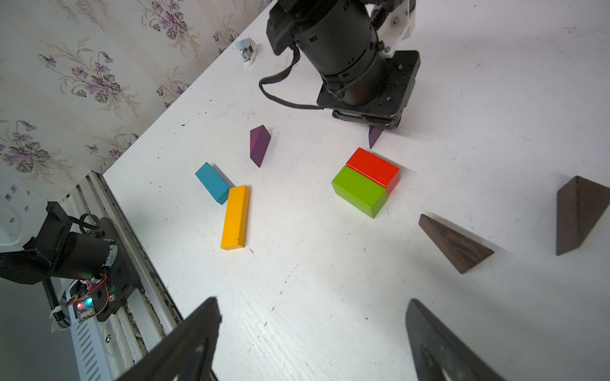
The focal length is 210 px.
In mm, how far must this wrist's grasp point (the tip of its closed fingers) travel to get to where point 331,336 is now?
160

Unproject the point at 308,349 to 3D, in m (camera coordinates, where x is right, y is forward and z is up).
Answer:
(0.002, 0.224, -0.157)

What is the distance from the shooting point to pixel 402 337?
8.03 inches

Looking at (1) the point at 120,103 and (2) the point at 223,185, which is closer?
(2) the point at 223,185

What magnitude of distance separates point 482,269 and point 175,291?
37.8 cm

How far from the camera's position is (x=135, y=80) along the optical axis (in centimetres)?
54.3

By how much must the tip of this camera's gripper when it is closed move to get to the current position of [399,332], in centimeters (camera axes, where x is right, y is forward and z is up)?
(8.9, 11.1, -7.9)

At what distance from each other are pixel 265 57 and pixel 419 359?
59.7 cm

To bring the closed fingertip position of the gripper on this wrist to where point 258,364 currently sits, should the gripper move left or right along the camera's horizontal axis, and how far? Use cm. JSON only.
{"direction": "left", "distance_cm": 5.4}

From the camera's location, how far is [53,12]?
410 millimetres

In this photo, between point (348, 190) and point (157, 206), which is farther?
point (157, 206)

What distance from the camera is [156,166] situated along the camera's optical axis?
466 millimetres

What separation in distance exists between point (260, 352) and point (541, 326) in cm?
26.2

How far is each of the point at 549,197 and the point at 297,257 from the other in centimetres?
27.3

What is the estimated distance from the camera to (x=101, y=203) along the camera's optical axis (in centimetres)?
46.8

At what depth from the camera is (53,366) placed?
1.019 ft

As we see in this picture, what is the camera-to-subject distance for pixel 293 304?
24.9 centimetres

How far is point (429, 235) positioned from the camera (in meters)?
0.231

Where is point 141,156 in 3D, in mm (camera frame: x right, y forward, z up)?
(-390, 503, 72)

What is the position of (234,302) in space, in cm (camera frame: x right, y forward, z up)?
(-9.2, 27.2, -13.5)

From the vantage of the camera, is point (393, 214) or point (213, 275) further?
point (213, 275)

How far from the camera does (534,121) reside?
25.4cm

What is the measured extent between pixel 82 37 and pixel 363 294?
2.310ft

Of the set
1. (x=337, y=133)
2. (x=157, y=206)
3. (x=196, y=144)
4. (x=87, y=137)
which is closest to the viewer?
(x=337, y=133)

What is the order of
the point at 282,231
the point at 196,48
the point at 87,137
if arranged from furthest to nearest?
1. the point at 196,48
2. the point at 87,137
3. the point at 282,231

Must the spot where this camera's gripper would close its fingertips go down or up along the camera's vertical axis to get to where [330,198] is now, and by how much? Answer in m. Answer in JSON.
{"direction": "up", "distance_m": 0.039}

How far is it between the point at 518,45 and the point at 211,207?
1.718 ft
